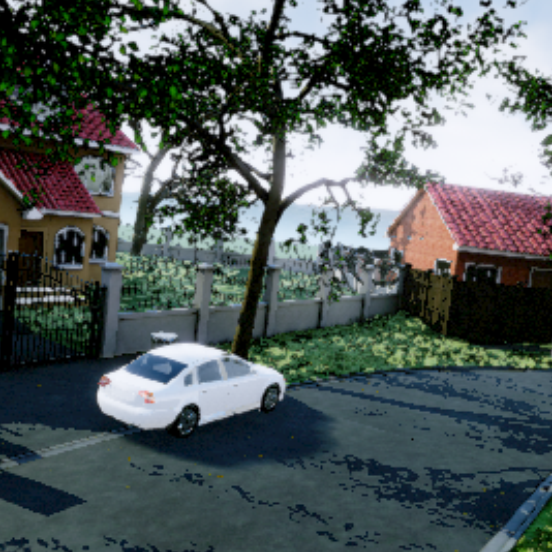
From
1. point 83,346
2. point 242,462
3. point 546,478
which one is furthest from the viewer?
point 83,346

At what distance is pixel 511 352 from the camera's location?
26.1 m

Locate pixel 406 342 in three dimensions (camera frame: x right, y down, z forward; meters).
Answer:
(5.20, 2.63, 26.15)

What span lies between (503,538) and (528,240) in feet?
86.9

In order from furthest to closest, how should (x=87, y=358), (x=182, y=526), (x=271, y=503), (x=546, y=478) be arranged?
(x=87, y=358), (x=546, y=478), (x=271, y=503), (x=182, y=526)

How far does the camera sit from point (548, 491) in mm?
11864

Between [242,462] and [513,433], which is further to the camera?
[513,433]

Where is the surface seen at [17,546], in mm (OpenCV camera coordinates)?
(-3163, 3325, 8252)

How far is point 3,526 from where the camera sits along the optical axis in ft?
28.6

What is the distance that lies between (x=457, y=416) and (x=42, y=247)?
16676 mm

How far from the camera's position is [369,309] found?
99.1ft

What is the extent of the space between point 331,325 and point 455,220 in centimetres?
1089

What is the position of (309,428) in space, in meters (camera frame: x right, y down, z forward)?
(0.71, 3.23, 14.01)

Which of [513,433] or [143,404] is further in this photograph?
[513,433]

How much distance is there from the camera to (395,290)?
32.8 m

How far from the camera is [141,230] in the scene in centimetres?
4624

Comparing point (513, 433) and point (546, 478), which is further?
point (513, 433)

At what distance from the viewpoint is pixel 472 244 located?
32.3m

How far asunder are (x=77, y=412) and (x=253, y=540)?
224 inches

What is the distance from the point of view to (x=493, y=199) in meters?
37.1

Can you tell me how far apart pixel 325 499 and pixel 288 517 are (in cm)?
99

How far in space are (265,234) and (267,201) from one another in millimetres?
956

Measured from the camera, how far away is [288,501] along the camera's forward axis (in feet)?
33.9
